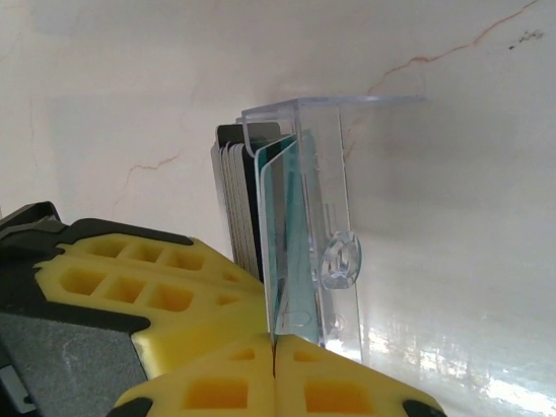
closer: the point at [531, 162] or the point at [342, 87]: The point at [531, 162]
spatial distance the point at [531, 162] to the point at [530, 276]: 48 mm
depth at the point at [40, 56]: 419 mm
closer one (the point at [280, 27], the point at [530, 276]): The point at [530, 276]
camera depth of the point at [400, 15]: 178 mm
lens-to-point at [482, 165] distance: 170 mm
